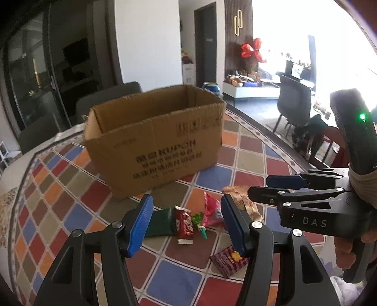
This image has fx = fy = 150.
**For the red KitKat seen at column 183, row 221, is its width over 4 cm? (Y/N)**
N

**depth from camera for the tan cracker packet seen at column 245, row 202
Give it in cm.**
It's 20.7 cm away.

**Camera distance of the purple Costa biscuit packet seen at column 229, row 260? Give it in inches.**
I'd say 6.7 in.

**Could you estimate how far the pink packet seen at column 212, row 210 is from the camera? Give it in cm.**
I'd say 20.6 cm.

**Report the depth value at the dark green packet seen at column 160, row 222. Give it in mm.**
Roughly 224 mm.

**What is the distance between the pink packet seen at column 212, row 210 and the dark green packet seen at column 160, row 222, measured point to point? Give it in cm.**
Looks like 8.9 cm.

